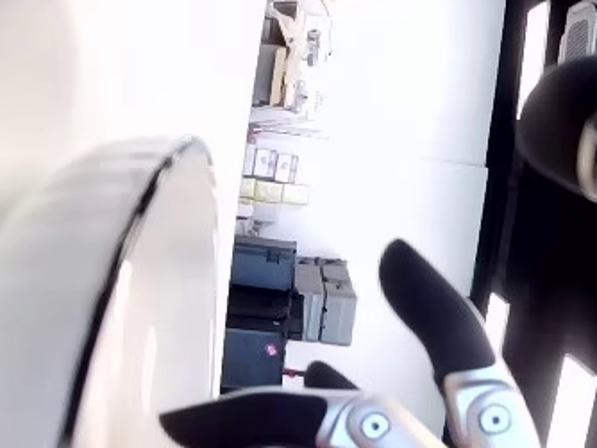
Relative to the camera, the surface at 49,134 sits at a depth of 0.15 metres.
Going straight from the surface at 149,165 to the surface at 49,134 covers 0.06 metres.
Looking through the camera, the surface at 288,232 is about 4.13 metres away.
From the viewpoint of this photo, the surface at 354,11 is 3.93 metres away.
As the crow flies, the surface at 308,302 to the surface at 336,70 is 1.26 metres.
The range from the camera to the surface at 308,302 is 3.66 metres.
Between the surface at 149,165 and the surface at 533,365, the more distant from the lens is the surface at 533,365.
